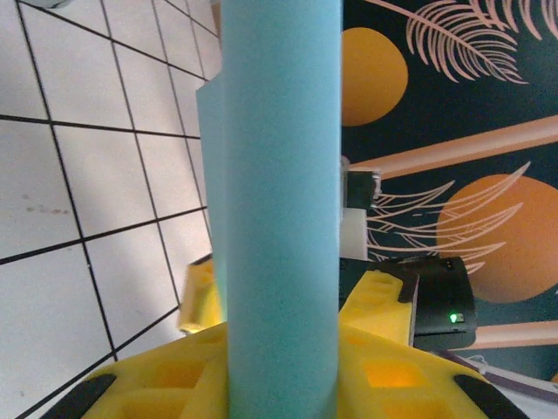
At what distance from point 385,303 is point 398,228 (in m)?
0.54

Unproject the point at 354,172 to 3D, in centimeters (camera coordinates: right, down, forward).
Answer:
(4.7, -2.4, 20.9)

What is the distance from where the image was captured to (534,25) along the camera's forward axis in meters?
0.55

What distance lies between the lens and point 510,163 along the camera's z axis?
23.02 inches

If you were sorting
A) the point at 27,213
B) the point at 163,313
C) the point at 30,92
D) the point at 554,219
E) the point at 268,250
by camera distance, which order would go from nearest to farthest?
the point at 268,250 < the point at 27,213 < the point at 30,92 < the point at 163,313 < the point at 554,219

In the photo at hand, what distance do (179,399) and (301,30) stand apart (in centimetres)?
6.5

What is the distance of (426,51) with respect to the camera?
60.8cm

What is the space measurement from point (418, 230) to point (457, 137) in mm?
179

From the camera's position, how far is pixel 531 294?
59.6 centimetres

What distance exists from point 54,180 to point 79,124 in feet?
0.21

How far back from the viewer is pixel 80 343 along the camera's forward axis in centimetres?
26.9

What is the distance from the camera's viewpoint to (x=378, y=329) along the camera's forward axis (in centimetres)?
13.5

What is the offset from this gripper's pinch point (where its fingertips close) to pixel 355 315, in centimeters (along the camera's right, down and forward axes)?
(2.9, 0.7, 4.1)

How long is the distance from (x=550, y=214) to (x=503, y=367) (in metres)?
0.29

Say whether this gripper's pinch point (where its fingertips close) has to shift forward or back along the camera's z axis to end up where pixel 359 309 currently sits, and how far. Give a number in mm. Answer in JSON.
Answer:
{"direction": "forward", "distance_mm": 46}

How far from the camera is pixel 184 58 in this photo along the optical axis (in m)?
0.51

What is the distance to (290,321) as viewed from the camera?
59 mm

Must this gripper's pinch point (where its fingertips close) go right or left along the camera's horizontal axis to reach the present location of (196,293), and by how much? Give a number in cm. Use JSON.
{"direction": "left", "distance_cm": 3.8}

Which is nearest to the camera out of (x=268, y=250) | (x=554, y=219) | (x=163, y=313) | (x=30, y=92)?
(x=268, y=250)

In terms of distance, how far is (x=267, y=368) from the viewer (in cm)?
5.9

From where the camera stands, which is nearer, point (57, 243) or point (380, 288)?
point (380, 288)

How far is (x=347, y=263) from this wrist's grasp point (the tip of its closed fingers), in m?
0.12

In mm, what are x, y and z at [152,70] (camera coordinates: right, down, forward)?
(-157, -176, 428)

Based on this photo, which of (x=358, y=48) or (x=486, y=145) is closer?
(x=486, y=145)

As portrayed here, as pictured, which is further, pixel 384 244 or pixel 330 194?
pixel 384 244

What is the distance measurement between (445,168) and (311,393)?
64.2 centimetres

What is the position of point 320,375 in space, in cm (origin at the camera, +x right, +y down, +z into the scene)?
(0.8, 2.9, 6.1)
